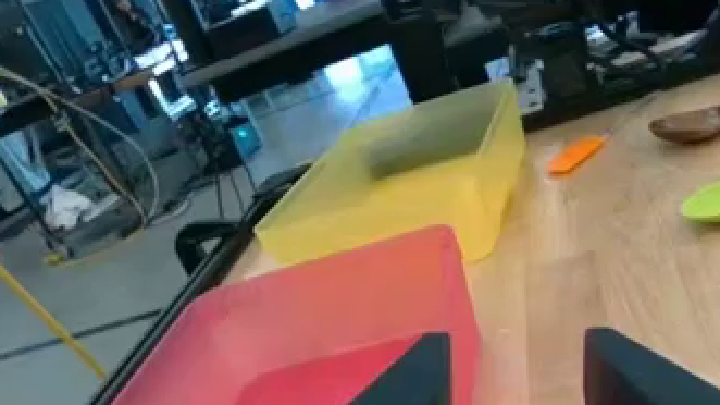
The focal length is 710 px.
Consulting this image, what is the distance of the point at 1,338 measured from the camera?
12.426ft

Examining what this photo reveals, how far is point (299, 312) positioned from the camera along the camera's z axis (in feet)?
1.548

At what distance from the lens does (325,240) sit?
21.44 inches

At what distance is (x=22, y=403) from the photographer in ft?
9.704

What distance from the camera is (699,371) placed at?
316mm

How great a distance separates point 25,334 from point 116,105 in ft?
6.058

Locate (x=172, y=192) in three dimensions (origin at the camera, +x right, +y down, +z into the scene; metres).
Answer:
(-1.244, -0.061, 4.955)

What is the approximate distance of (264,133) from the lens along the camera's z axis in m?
4.745

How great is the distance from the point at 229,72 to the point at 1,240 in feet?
16.525

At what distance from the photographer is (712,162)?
0.503m

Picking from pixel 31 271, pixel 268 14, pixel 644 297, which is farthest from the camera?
pixel 31 271

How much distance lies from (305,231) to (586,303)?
0.743 feet

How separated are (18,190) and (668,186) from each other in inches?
204.09

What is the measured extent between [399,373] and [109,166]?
16.778ft

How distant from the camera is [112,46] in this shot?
5109 millimetres

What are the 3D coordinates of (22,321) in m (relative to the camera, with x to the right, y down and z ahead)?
(-1.761, 0.631, 3.915)

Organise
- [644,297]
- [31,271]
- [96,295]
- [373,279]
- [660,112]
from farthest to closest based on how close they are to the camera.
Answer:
[31,271] → [96,295] → [660,112] → [373,279] → [644,297]

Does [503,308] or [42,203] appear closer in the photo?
[503,308]

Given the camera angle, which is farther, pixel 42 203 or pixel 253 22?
pixel 42 203

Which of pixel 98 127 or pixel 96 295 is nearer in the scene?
pixel 96 295

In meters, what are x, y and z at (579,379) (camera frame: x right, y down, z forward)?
(0.113, 0.091, 0.349)

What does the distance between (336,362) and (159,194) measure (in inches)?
178.42

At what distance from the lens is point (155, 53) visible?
520.6 centimetres
